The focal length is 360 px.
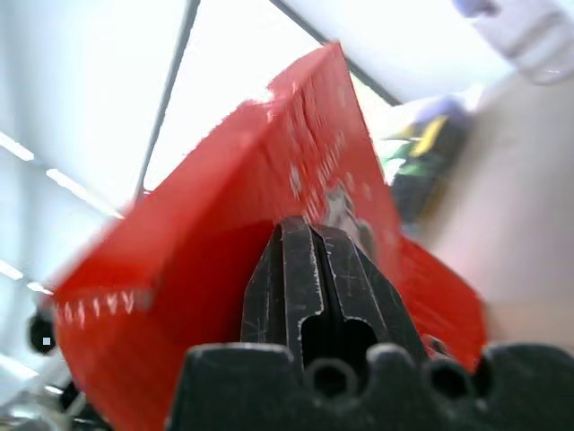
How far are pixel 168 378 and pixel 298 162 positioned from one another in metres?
0.08

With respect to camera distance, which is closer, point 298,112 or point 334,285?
point 334,285

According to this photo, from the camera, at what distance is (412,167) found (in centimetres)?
50.3

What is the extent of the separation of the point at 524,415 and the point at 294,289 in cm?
3.8

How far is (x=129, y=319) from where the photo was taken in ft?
0.27

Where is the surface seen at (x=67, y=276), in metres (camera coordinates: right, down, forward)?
(-0.058, 0.016, 0.094)

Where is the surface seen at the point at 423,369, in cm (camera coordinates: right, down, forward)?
(2.3, 2.5, 5.7)

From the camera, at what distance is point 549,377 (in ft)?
0.17

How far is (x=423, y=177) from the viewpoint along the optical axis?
49.0 cm

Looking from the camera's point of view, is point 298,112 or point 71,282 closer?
point 71,282

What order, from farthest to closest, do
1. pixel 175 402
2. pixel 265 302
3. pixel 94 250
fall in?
1. pixel 94 250
2. pixel 265 302
3. pixel 175 402

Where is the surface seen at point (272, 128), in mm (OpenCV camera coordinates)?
(-3, -27, 110)

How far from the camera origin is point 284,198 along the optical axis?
4.41 inches

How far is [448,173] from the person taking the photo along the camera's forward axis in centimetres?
49.3

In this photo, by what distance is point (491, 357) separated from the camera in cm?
5.5

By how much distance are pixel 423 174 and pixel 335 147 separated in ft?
1.24

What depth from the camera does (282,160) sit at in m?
0.11

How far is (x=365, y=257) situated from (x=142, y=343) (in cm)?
5.6

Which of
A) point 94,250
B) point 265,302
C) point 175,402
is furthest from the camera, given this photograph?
point 94,250

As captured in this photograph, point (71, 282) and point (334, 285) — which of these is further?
point (71, 282)

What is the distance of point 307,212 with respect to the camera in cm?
12.6

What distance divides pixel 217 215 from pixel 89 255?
0.136 ft

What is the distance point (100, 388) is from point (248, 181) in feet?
0.21
